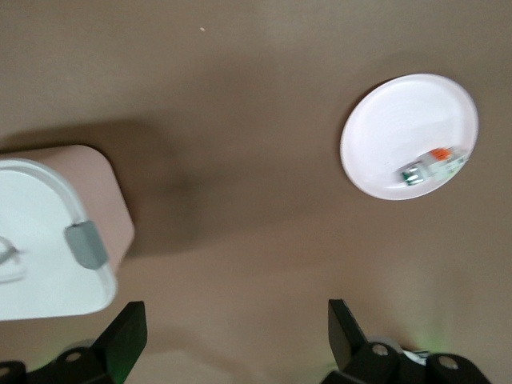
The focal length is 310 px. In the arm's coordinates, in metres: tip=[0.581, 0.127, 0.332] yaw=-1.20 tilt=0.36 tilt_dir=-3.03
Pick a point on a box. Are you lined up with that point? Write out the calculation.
Box: pixel (48, 240)
Where the gripper would land: (268, 133)
Error right in the image ≈ -0.266 m
Error up in the image ≈ -0.094 m
Image right, in the arm's axes = (cos(yaw), sin(yaw)) = (cos(-1.20), sin(-1.20)) = (0.362, -0.932)
Image up, in the arm's axes = (-sin(yaw), cos(yaw)) = (0.932, 0.362)
Move = error right × image right + error up × image up = -0.266 × (0.362, -0.932) + (-0.094) × (0.932, 0.362) = (-0.184, 0.214) m
Goal = tip + move = (0.581, 0.127) + (-0.184, 0.214) = (0.397, 0.341) m
Distance to move = √((-0.184)² + 0.214²) = 0.282 m
Lined up (within 0.02 m)? 0.282 ≥ 0.02, so no
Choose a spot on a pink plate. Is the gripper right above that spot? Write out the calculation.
Pink plate: pixel (399, 120)
Where the gripper would land: (268, 133)
Error right in the image ≈ 0.188 m
Error up in the image ≈ 0.022 m
Image right, in the arm's axes = (cos(yaw), sin(yaw)) = (cos(-1.20), sin(-1.20)) = (0.362, -0.932)
Image up, in the arm's axes = (-sin(yaw), cos(yaw)) = (0.932, 0.362)
Move = error right × image right + error up × image up = 0.188 × (0.362, -0.932) + 0.022 × (0.932, 0.362) = (0.089, -0.167) m
Goal = tip + move = (0.581, 0.127) + (0.089, -0.167) = (0.670, -0.040) m
Distance to move = √(0.089² + (-0.167)²) = 0.189 m
Lined up (within 0.02 m)? 0.189 ≥ 0.02, so no
